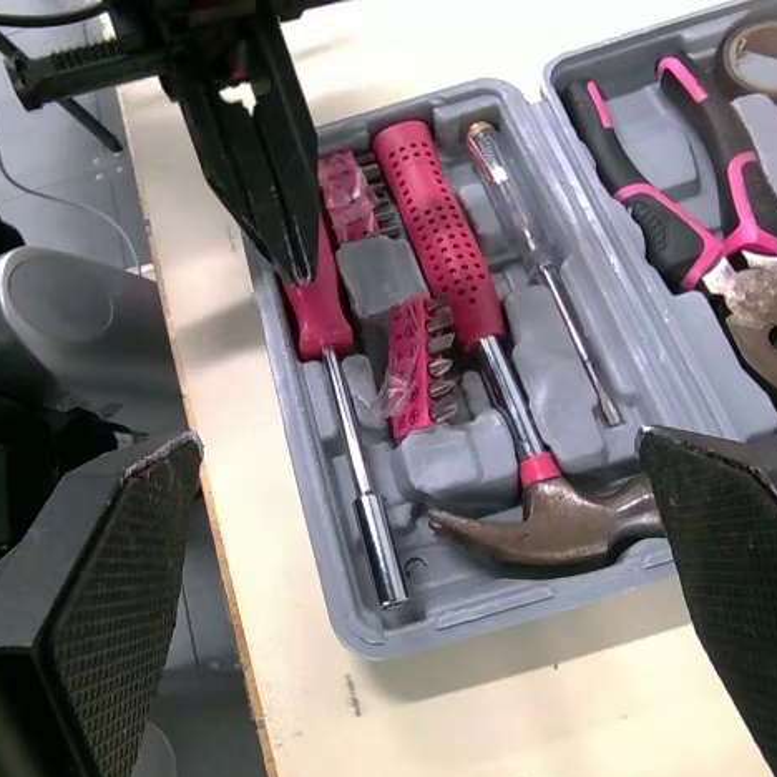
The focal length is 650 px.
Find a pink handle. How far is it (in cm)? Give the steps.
Position in the image: (437, 228)
Edges: (413, 245), (467, 222)
Size in the image = √((467 - 413)² + (245 - 222)²) = 59 px
Real size ≈ 2.1 cm
Depth = focal length × real size / size in the image = 650 × 2.1 / 59 = 23.1 cm
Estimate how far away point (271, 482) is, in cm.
22.6
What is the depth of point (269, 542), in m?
0.218
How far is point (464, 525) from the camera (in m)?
0.195
